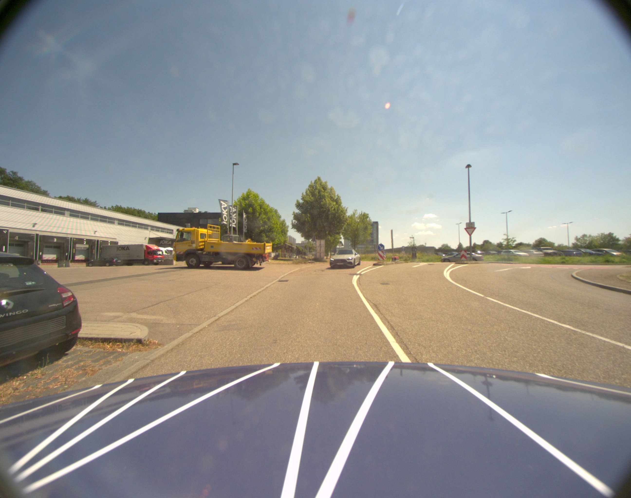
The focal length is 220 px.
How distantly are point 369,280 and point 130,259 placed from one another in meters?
42.4

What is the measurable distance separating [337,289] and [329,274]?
4654 mm

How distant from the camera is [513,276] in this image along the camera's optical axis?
1145cm

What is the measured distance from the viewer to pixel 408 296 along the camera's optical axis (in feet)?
23.9

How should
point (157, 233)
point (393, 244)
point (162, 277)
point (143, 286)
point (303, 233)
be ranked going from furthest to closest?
point (157, 233) > point (303, 233) > point (393, 244) > point (162, 277) > point (143, 286)

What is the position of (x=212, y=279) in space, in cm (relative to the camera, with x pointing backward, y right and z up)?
(-1130, -532, -144)

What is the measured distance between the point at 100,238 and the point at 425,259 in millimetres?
55562

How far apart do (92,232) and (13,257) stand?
9.69 m

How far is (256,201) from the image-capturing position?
34903 mm

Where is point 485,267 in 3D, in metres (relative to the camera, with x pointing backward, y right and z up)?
(-15.68, 11.91, -1.11)

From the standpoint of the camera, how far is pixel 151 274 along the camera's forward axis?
12191 millimetres

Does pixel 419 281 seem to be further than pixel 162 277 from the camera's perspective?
No

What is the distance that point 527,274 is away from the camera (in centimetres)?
1177

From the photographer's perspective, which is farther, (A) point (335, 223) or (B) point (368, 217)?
(B) point (368, 217)

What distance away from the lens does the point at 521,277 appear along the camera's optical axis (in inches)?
429

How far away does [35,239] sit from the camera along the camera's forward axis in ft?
93.6

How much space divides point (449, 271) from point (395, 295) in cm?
806

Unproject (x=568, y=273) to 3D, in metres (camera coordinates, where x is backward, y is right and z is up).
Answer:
(-11.89, 13.51, -1.21)

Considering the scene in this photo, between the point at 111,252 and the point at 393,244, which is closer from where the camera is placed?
the point at 393,244

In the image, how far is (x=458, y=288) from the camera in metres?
8.41

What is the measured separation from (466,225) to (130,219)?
55104 mm

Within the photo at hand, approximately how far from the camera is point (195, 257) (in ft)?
48.6

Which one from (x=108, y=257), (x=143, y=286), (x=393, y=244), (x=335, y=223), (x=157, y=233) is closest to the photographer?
(x=143, y=286)
